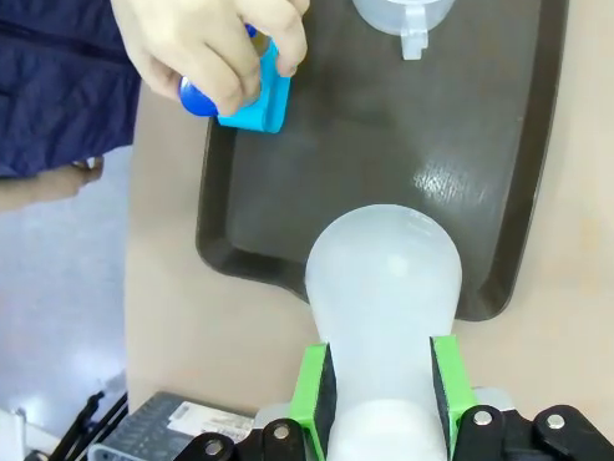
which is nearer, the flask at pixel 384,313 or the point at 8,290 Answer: the flask at pixel 384,313
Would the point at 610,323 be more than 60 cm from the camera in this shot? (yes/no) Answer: no
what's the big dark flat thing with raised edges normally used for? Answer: holding or carrying items
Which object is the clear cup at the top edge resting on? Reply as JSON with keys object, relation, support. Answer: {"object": "clear cup", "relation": "on", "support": "dark tray"}
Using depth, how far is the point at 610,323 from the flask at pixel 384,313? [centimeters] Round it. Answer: 36 cm
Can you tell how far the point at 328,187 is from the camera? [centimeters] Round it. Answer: 40 cm
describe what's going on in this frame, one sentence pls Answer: A gripper with green-backed fingers holds a translucent white rounded container over a table with a dark tray, while a person's hand holds a bright blue object at the tray's upper left.
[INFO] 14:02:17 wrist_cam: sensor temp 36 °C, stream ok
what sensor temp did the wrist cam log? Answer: 36 °C
